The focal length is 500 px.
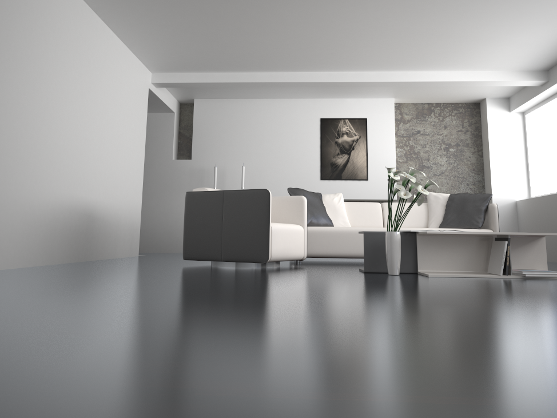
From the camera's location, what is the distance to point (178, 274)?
3.45 metres

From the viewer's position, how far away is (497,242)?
3739 mm

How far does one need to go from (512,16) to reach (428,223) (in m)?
2.43

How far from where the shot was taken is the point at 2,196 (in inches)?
142

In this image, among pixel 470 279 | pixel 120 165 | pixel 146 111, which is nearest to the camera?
pixel 470 279

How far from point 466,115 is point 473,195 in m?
2.89

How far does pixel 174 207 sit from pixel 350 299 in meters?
6.20

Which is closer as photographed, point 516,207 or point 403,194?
point 403,194

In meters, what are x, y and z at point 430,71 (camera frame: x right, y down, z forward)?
(2.05, -1.84, 6.63)

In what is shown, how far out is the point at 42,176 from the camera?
13.5 ft

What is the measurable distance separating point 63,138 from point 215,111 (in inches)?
154

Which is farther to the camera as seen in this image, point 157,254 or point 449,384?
point 157,254

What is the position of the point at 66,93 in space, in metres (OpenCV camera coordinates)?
(-1.92, -1.04, 4.44)

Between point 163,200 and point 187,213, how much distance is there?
363 cm

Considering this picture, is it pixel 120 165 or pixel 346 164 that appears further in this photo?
pixel 346 164

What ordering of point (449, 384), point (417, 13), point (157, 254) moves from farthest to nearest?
point (157, 254)
point (417, 13)
point (449, 384)

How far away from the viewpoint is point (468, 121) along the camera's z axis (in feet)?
26.8

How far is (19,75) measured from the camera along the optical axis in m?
3.71

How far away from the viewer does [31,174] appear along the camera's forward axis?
3.96 meters

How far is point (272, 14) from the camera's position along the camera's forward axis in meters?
4.93

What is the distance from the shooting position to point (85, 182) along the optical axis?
16.2 feet

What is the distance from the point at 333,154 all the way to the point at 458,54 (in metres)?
2.58

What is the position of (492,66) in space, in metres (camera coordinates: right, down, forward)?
(2.79, -1.85, 6.41)
